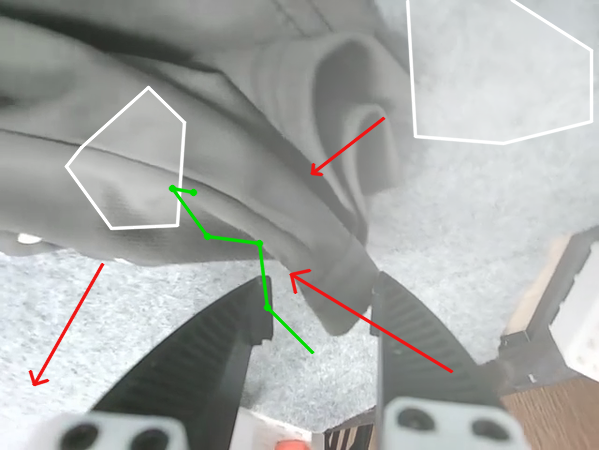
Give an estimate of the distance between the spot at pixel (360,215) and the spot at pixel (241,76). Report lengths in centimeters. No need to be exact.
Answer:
6 centimetres
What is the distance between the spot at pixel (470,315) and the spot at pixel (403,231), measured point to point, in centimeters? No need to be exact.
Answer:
6 centimetres
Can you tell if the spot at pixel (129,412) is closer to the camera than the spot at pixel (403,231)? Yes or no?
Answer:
yes
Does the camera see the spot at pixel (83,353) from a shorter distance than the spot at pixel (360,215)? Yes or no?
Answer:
no
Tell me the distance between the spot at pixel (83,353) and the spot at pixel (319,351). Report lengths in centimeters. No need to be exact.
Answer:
12 centimetres
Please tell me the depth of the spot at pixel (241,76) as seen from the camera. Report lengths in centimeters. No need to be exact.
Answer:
12 centimetres
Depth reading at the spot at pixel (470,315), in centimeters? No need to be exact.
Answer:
19 centimetres
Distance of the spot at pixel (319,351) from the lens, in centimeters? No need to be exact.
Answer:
20 centimetres
